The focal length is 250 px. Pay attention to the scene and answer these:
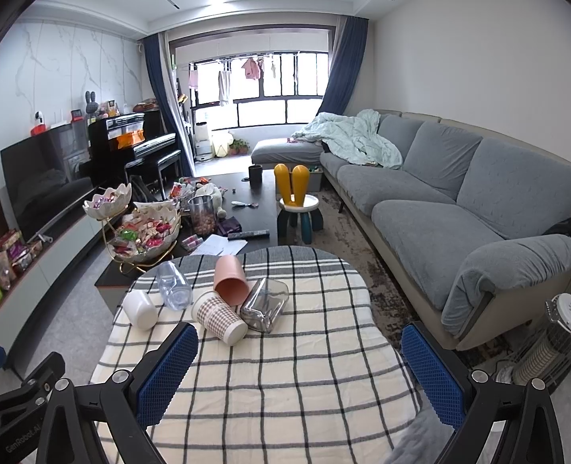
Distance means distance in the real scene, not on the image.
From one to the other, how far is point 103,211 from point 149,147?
2068 millimetres

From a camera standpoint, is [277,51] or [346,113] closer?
[346,113]

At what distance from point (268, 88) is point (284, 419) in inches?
194.29

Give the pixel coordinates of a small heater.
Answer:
(554, 338)

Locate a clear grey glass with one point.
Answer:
(264, 305)

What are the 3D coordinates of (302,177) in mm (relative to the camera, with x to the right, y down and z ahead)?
(97, -314, 1404)

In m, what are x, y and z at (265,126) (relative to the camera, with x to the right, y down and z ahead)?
(-0.419, -2.089, 4.565)

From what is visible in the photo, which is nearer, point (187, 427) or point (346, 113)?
point (187, 427)

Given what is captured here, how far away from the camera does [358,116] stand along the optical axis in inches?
103.49

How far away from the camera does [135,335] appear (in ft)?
1.353

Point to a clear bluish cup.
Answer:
(173, 285)

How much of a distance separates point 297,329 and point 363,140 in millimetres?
2006

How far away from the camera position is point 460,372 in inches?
2.34

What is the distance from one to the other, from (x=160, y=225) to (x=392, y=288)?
3.750 feet

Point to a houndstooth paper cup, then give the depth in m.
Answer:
(219, 317), 0.397 m

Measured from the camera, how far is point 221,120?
4438mm

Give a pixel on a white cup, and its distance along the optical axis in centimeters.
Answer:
(139, 309), 40.7 centimeters

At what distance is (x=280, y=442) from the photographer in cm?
24.7

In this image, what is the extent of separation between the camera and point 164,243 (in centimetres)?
72.7

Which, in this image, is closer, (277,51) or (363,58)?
(363,58)

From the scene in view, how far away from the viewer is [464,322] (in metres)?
0.537

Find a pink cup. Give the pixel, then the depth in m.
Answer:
(231, 279), 0.482 m

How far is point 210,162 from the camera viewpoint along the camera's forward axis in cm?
416.5
